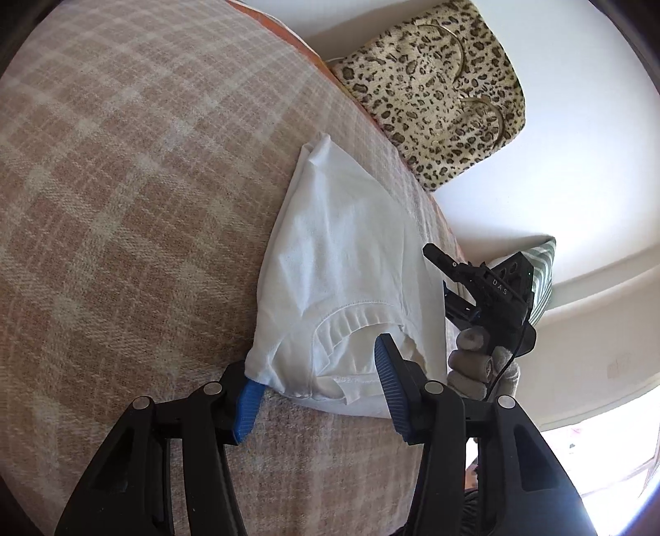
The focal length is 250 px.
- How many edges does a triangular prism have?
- Nine edges
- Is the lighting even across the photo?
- No, the lower right is overexposed by bright light while the rest is more softly lit.
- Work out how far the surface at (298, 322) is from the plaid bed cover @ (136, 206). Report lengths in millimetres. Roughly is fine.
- 92 millimeters
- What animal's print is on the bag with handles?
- Leopard
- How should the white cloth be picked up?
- Pinch a fold or edge of the fabric gently and lift it slowly so it doesn't snag or stretch.
